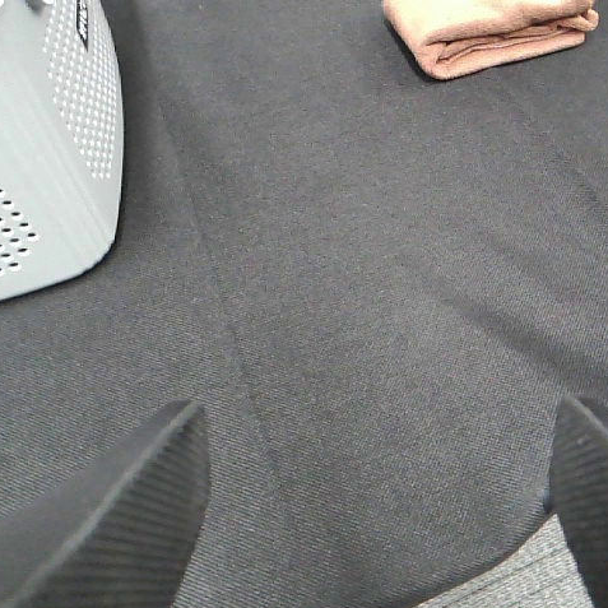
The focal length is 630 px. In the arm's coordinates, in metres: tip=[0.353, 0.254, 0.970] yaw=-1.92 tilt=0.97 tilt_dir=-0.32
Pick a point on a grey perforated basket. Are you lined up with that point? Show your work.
Grey perforated basket: pixel (37, 154)
Going straight down, the gripper lands: below the image
Offset right in the image ≈ -0.191 m
Offset up in the image ≈ 0.211 m
Image right, in the arm's axes = (cos(yaw), sin(yaw)) = (cos(-1.92), sin(-1.92)) = (-0.342, -0.940)
Image up, in the arm's axes = (-sin(yaw), cos(yaw)) = (0.940, -0.342)
Move = offset right × image right + offset up × image up = -0.191 × (-0.342, -0.940) + 0.211 × (0.940, -0.342) = (0.264, 0.107) m
New position = tip + move = (0.353, 0.254) + (0.264, 0.107) = (0.617, 0.361) m
Distance to move = √(0.264² + 0.107²) = 0.285 m
Lined up (within 0.02 m)? 0.285 ≥ 0.02, so no
